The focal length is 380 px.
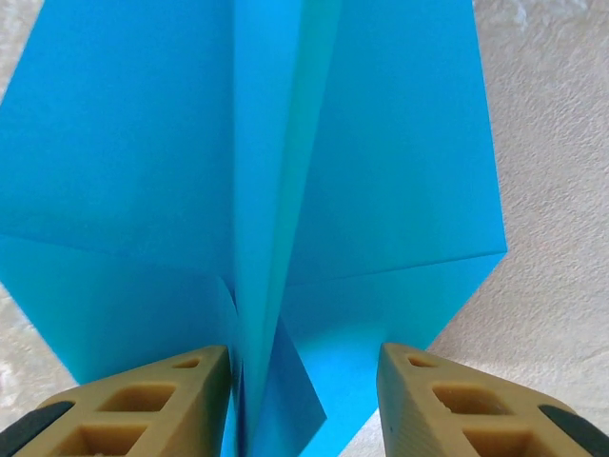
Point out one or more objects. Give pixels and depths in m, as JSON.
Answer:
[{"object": "paper plane", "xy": [381, 171], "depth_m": 0.088}]

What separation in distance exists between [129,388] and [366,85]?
0.080 meters

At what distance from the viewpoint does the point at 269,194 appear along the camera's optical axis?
8.3 cm

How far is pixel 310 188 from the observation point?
0.292 ft

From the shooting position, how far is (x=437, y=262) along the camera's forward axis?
9.2 cm

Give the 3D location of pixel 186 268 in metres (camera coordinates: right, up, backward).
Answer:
(-0.029, -0.011, -0.094)

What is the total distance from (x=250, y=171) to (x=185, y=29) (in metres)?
0.035

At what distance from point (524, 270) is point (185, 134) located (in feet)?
0.291

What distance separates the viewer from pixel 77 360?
0.096 meters

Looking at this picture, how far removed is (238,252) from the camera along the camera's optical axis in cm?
9.1

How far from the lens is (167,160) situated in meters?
0.089

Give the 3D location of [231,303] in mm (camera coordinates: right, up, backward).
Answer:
(-18, -20, -95)

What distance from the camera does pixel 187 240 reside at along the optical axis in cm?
9.3

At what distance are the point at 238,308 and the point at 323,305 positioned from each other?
21 millimetres

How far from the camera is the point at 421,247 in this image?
91 mm
